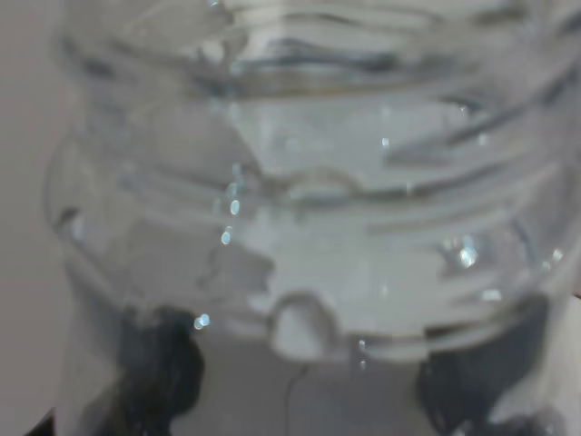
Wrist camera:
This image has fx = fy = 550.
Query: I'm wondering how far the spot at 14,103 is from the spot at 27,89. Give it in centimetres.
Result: They're about 0.9cm apart.
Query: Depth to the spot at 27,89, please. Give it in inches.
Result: 10.0in or so.
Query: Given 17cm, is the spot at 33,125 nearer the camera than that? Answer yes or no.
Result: no
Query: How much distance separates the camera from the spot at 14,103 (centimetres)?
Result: That's 25.2cm.
